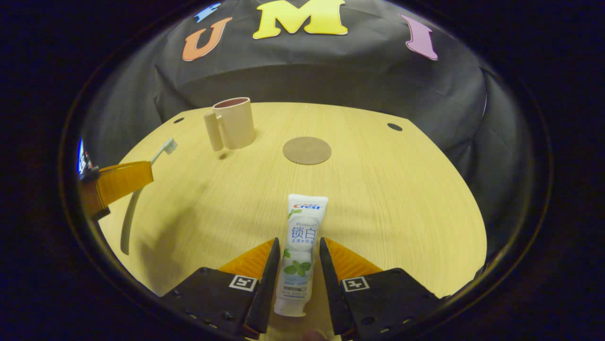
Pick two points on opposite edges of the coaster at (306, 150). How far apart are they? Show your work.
Physical size ≈ 9.2 cm
Edge pixels: (282, 150), (331, 150)
Apparent size = 331 - 282 = 49 px
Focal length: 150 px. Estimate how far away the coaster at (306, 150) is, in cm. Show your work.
Depth = focal length * physical size / apparent size = 150 * 9.2 / 49 = 28.2 cm
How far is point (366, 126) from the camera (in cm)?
37.6
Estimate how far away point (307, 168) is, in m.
0.241
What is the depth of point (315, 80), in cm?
42.1
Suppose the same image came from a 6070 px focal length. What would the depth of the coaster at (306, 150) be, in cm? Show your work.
Depth = focal length * physical size / apparent size = 6070 * 9.2 / 49 = 1139.7 cm
